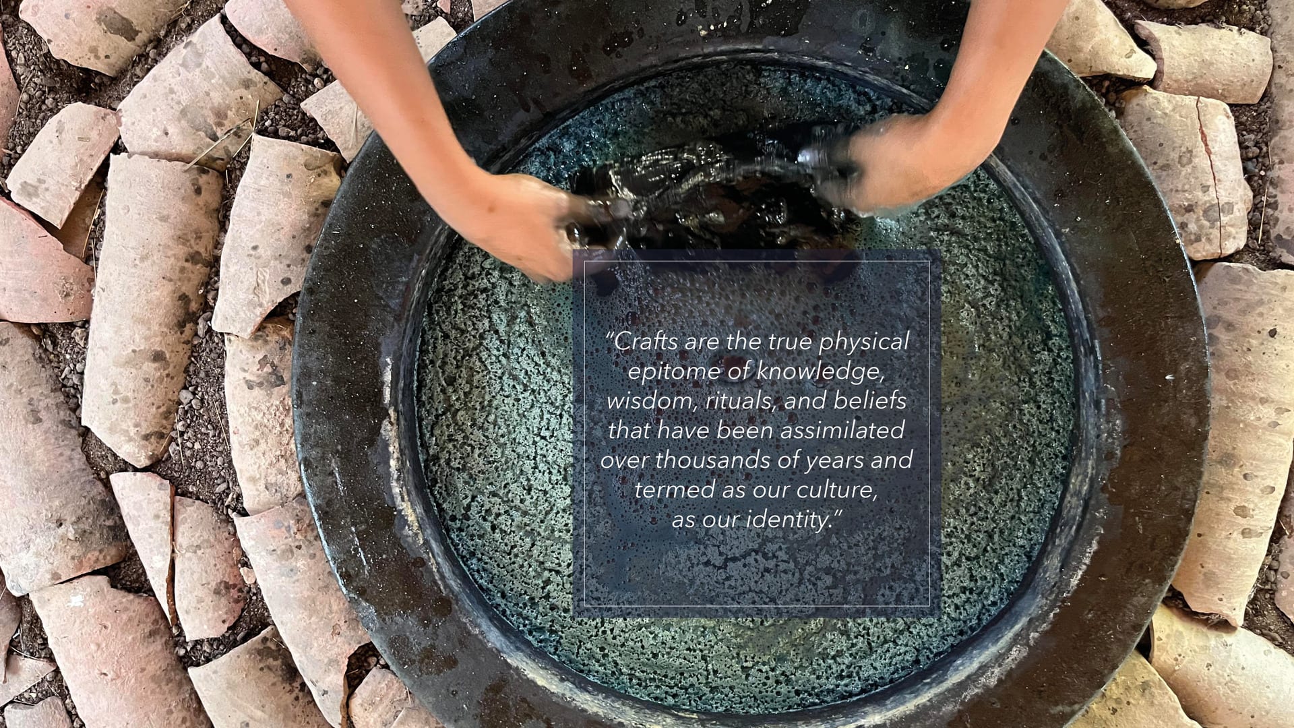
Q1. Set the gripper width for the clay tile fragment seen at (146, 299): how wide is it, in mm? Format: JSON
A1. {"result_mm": 79}

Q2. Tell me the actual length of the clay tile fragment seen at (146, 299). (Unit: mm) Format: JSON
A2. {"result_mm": 220}

